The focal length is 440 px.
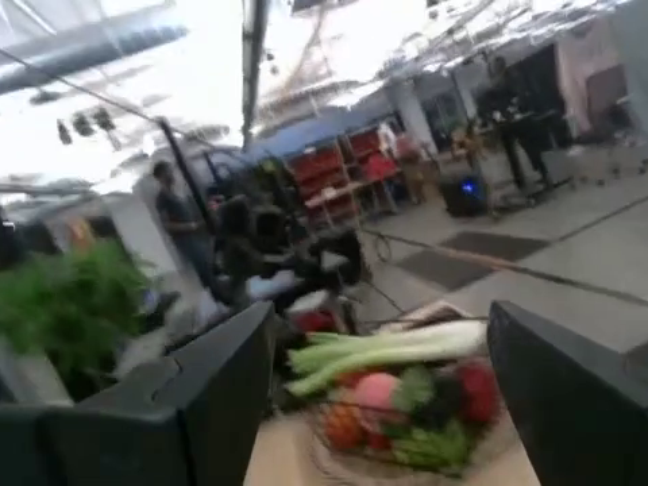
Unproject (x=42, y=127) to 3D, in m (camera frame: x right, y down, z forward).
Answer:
(-2.688, -1.105, 4.288)

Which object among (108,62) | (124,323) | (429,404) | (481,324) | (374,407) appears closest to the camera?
(429,404)

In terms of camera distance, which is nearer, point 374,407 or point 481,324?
point 374,407

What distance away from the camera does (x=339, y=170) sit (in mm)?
5816

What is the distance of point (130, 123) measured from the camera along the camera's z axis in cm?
463.7

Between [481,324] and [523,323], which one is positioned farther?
[481,324]

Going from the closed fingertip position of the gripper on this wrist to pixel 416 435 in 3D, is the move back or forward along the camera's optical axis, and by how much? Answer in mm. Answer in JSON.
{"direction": "forward", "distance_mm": 426}

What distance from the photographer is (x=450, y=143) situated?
591.7 centimetres

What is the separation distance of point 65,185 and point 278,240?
13.999 ft

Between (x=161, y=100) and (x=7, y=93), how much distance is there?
139.8cm

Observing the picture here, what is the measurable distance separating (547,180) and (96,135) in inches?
205.22

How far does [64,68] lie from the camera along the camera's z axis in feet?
13.310

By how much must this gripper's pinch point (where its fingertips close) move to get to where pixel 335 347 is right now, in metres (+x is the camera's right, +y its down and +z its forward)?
(0.004, 0.156, 0.625)

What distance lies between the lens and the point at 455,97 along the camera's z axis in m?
5.811

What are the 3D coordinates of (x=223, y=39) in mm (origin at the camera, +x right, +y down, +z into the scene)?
(-974, -1979, 4303)

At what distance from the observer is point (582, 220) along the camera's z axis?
3983 mm

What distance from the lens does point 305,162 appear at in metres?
5.718

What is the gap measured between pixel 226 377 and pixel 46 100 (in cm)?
517.0

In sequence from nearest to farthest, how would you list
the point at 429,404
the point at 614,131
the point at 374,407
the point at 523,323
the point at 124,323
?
the point at 523,323, the point at 429,404, the point at 374,407, the point at 124,323, the point at 614,131

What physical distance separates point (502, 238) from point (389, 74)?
2723 mm

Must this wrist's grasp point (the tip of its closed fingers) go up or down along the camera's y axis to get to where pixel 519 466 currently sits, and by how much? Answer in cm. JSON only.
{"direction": "down", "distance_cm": 25.9}

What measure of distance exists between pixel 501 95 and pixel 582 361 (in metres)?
6.135

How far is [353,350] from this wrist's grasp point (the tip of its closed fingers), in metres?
0.614

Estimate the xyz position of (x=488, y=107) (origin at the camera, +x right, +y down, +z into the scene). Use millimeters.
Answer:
(2108, -1741, 5521)

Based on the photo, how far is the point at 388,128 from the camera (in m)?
5.882

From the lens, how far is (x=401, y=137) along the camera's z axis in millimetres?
5922

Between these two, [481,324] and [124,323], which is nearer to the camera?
[481,324]
